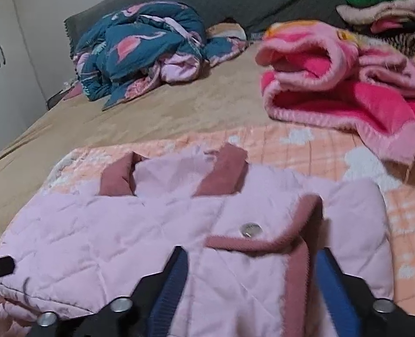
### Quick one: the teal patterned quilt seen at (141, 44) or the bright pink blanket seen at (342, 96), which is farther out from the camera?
The teal patterned quilt is more distant.

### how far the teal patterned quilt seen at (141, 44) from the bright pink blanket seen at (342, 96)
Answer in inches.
Straight line: 33.6 inches.

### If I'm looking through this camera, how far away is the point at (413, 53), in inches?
Its depth is about 37.1 inches.

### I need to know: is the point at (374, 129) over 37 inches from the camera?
no

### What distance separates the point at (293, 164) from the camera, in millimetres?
I'd say 399 millimetres.

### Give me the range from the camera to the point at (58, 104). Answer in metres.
The depth is 1.654 metres.

